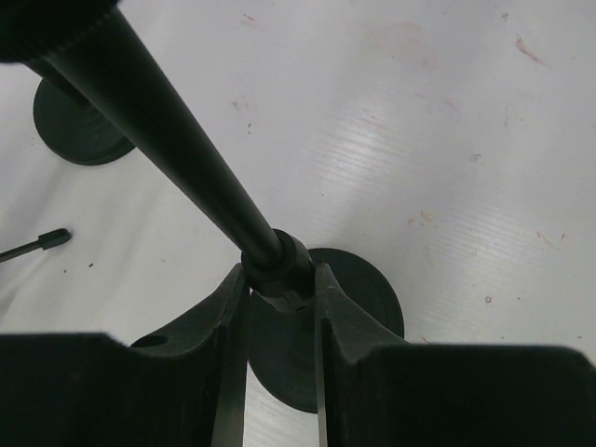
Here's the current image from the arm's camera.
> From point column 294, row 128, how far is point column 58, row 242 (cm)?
22 cm
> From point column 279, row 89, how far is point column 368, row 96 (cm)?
7 cm
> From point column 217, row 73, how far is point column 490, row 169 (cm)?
24 cm
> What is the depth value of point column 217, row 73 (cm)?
32 cm
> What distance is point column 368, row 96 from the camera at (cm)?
30 cm
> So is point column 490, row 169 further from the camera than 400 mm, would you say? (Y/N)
N
